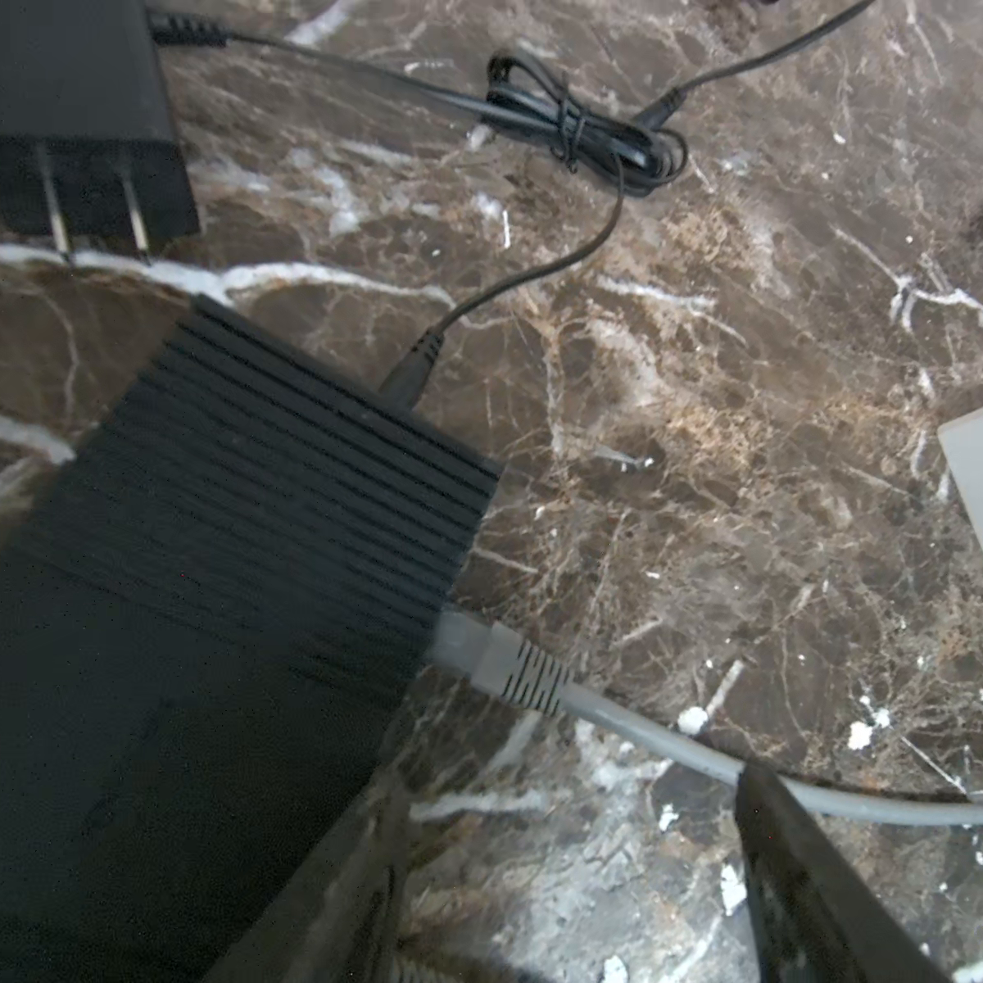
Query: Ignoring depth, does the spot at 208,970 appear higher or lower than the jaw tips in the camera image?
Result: lower
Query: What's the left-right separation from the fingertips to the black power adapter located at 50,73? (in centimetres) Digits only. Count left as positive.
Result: +9.6
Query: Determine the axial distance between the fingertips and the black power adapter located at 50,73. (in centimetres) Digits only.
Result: 6.5
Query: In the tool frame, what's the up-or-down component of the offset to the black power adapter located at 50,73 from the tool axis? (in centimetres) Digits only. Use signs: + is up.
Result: +10.7
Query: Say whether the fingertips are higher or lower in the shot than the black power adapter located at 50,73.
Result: lower
